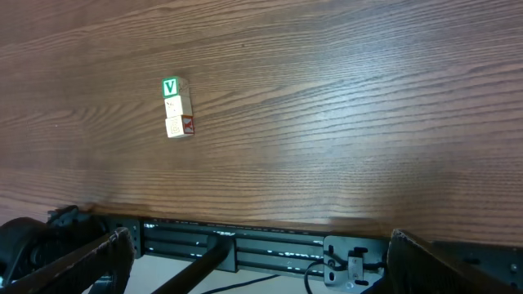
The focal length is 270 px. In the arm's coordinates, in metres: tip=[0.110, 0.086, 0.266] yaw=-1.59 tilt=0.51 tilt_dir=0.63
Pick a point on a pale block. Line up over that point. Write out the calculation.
Pale block: at (178, 123)
Where the gripper would land: (326, 166)
Gap right in the image: about -0.219 m
Gap up in the image: about 0.060 m
Image right, in the arm's axes = (cos(yaw), sin(yaw)) = (cos(-1.59), sin(-1.59)) = (-0.019, -1.000)
Image up, in the arm's axes = (-sin(yaw), cos(yaw)) = (1.000, -0.019)
Move = gap right * image right + gap up * image up = -0.219 * (-0.019, -1.000) + 0.060 * (1.000, -0.019) = (0.064, 0.218) m
New position = tip + move = (0.110, 0.086) + (0.064, 0.218) = (0.174, 0.304) m
Distance to move = sqrt(0.064^2 + 0.218^2) = 0.227 m
Already lined up (within 0.02 m)? 0.227 >= 0.02, so no
